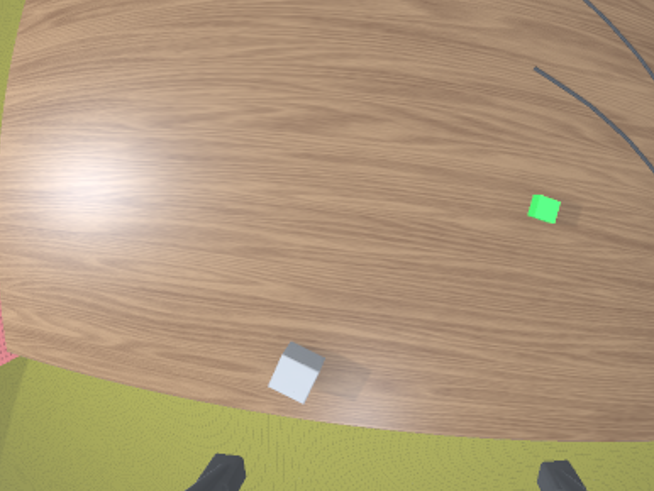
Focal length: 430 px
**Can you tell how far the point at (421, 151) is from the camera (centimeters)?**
40.5cm

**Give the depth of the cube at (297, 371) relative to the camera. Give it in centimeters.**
40.7cm

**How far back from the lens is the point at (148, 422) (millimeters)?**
1399mm

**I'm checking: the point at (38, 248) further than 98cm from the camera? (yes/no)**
No

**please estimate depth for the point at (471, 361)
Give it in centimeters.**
42.0cm

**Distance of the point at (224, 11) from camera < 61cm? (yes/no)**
Yes

